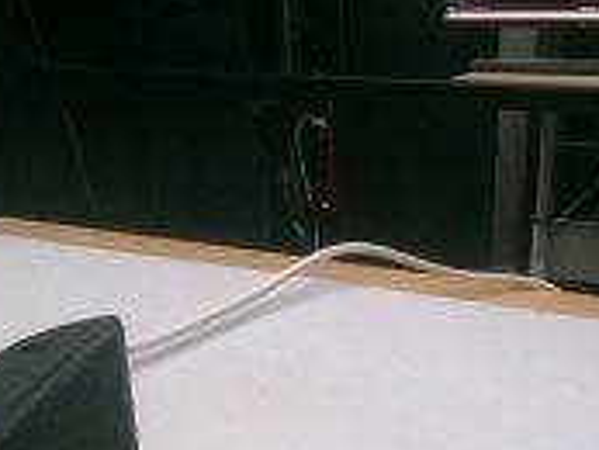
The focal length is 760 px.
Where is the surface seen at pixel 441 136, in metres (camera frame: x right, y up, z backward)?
(0.425, 0.261, -2.228)

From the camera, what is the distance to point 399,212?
2368mm

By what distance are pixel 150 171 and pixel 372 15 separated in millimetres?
880

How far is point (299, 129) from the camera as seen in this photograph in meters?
2.162

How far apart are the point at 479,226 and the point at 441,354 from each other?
183.5 centimetres

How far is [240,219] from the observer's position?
1.882 meters

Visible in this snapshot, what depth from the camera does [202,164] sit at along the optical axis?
1856 millimetres

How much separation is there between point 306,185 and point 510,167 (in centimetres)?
75.6

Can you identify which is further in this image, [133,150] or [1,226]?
[133,150]

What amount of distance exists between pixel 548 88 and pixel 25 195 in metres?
1.094

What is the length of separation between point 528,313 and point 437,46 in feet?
5.964

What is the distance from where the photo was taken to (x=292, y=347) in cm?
43.0

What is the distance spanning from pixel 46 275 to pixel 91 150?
1259 mm

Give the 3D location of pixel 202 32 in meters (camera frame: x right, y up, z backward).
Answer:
(-0.210, 0.430, -1.792)

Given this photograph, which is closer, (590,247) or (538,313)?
(538,313)

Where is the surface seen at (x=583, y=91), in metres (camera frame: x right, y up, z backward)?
(0.425, 0.200, -1.099)

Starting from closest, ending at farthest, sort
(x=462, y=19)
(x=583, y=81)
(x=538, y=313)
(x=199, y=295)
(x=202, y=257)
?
(x=538, y=313), (x=199, y=295), (x=202, y=257), (x=583, y=81), (x=462, y=19)

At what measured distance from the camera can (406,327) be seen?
45.4 cm

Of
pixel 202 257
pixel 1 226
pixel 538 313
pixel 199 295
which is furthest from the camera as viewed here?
pixel 1 226

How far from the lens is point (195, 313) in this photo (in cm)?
48.8

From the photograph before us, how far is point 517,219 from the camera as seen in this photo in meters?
1.666

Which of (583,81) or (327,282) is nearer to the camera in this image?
(327,282)

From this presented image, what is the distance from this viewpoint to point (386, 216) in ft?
7.884
